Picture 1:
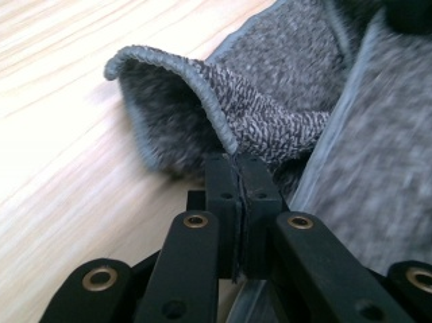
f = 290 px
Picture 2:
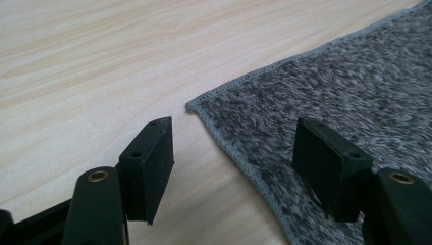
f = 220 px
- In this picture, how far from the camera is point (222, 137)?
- Roughly 124 mm.
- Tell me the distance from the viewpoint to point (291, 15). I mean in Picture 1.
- Roughly 163 mm.
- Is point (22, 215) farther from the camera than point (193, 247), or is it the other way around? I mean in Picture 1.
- Point (22, 215).
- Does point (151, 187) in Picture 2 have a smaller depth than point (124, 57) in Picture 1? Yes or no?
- Yes.
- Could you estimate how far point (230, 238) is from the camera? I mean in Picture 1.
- Roughly 78 mm.
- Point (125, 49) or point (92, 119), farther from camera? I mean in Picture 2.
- Point (125, 49).
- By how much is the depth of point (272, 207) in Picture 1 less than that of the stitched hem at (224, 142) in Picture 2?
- 46 mm.
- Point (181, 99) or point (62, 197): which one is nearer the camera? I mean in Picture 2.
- Point (62, 197).
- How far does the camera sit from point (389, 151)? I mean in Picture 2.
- Roughly 132 mm.
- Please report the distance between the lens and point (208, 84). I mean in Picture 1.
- Roughly 97 mm.
